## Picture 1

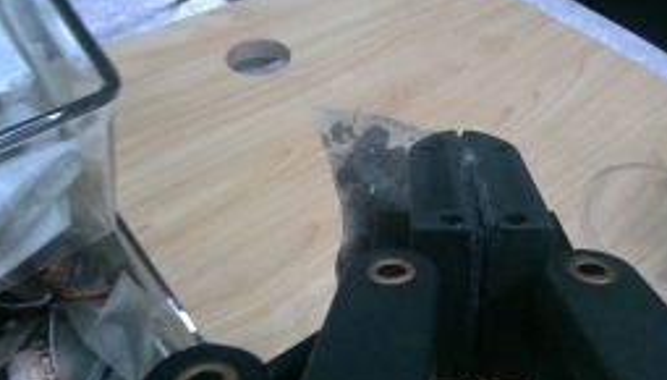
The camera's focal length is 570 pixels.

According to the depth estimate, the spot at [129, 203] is 14 in from the camera.
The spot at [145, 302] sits 7 in from the camera.
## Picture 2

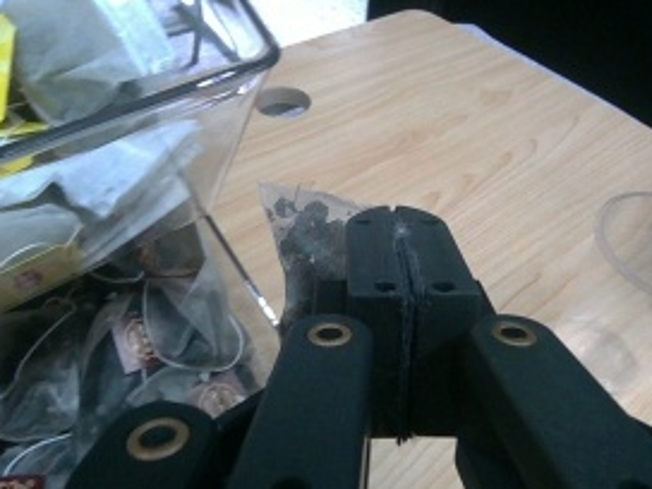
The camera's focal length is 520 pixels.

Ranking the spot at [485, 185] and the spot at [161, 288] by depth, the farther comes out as the spot at [485, 185].
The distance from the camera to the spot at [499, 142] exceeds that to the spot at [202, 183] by 11 in.
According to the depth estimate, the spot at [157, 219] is 6 in from the camera.
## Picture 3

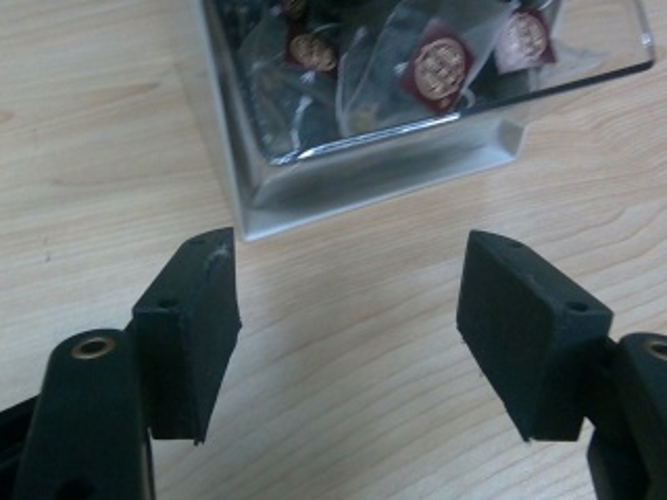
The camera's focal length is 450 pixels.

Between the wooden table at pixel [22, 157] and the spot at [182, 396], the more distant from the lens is the wooden table at pixel [22, 157].
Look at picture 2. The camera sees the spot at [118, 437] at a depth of 2 in.
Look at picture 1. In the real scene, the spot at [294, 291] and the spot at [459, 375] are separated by 9 in, point to point.
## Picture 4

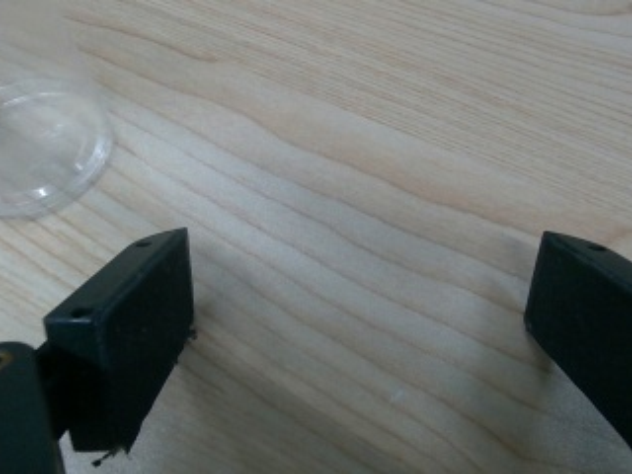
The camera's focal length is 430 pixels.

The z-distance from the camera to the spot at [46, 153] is 5 in.
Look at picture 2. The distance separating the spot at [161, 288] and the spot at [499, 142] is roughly 13 in.
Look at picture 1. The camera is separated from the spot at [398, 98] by 16 in.
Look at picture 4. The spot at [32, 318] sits 4 in from the camera.
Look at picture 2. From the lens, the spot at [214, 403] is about 7 in away.
